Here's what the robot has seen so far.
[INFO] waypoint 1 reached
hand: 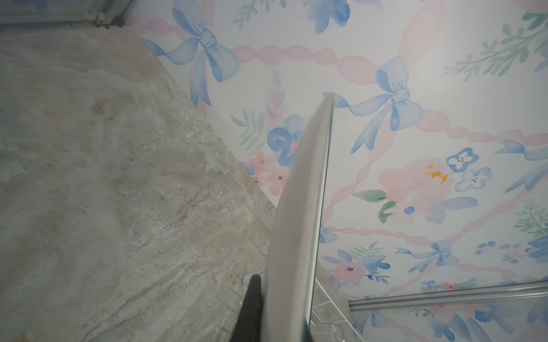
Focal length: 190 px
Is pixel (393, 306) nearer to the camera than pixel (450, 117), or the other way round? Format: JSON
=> {"estimate": "pixel (450, 117)"}
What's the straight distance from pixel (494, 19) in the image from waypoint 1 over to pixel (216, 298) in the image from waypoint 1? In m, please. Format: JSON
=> {"estimate_m": 0.602}
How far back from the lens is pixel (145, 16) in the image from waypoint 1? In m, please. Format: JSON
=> {"estimate_m": 0.351}
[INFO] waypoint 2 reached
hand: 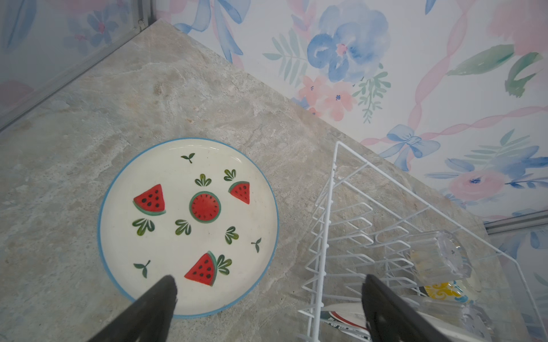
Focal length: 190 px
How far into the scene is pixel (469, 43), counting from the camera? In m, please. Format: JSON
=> {"estimate_m": 0.345}
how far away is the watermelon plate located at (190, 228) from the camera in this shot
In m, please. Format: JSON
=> {"estimate_m": 0.236}
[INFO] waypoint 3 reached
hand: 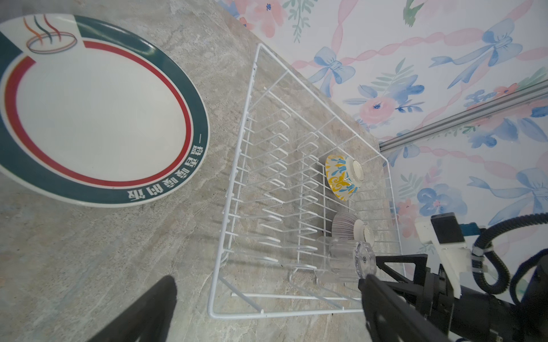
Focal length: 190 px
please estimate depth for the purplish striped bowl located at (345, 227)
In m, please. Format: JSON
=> {"estimate_m": 0.424}
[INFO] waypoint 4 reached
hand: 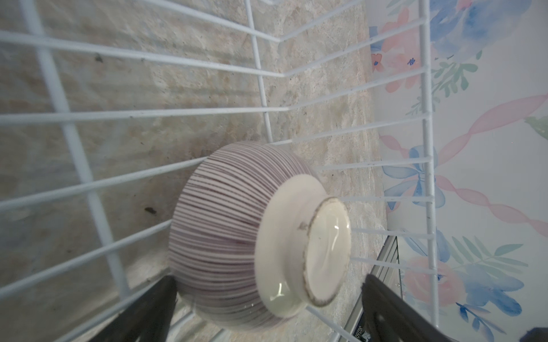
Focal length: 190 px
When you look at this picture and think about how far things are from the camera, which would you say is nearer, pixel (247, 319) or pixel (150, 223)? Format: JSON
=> {"estimate": "pixel (247, 319)"}
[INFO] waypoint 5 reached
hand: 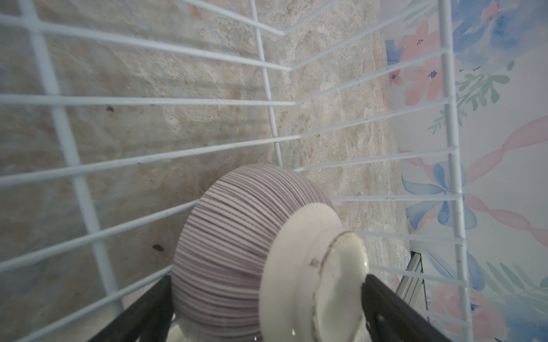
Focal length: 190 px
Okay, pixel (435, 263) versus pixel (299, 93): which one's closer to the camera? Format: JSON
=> {"estimate": "pixel (299, 93)"}
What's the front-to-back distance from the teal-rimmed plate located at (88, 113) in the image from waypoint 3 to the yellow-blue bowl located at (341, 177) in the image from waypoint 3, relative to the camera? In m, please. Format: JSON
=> {"estimate_m": 0.257}
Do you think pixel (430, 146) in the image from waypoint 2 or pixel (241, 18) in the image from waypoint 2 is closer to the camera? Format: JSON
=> {"estimate": "pixel (241, 18) in the image from waypoint 2"}
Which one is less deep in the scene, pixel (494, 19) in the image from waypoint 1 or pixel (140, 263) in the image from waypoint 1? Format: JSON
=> {"estimate": "pixel (140, 263) in the image from waypoint 1"}
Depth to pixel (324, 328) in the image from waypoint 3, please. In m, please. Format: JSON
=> {"estimate_m": 0.389}
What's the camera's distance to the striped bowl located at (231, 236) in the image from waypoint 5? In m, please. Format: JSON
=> {"estimate_m": 0.082}
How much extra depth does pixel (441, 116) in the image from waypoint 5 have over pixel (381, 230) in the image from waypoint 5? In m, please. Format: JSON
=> {"estimate_m": 0.061}
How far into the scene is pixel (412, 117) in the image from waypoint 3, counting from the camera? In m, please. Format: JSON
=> {"estimate_m": 0.747}
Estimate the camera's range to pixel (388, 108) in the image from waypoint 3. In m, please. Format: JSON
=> {"estimate_m": 0.709}
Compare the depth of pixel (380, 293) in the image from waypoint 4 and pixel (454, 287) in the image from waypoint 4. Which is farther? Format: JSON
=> {"estimate": "pixel (454, 287) in the image from waypoint 4"}
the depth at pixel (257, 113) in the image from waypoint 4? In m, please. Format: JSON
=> {"estimate_m": 0.172}
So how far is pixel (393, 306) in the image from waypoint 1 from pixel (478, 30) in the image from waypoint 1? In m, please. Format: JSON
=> {"estimate_m": 0.907}
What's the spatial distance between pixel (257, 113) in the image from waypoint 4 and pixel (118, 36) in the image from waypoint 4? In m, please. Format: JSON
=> {"estimate_m": 0.100}
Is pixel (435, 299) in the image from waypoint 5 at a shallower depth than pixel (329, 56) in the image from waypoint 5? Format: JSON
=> {"estimate": false}
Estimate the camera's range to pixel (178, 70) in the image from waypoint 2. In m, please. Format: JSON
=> {"estimate_m": 0.361}
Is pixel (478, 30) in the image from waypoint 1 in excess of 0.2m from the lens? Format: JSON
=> {"estimate": true}
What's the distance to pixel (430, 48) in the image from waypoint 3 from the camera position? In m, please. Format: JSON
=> {"estimate_m": 0.511}
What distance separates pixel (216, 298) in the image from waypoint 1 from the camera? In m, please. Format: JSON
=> {"estimate_m": 0.300}
